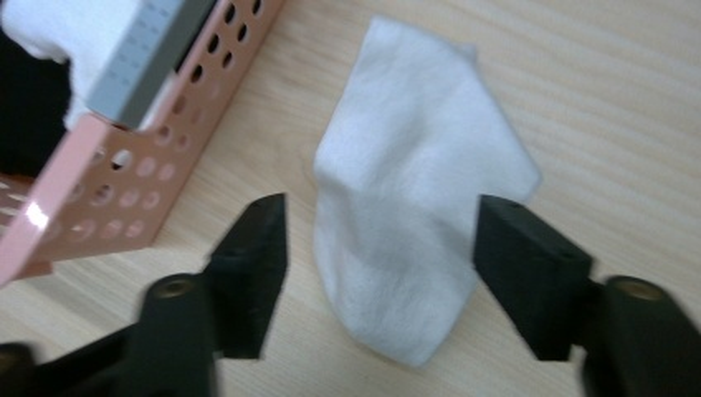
> how far between the spot at (x=465, y=196) and the spot at (x=28, y=275)
[A] 16.2 centimetres
[B] 8.7 centimetres
A
> Guess how far the spot at (x=465, y=196) is from the lens.
[A] 11.2 centimetres
[B] 32.8 centimetres
[C] 16.0 centimetres
[D] 22.9 centimetres
C
> Give the depth of the spot at (x=462, y=33) relative to the camera.
[A] 10.2 centimetres
[B] 18.4 centimetres
B
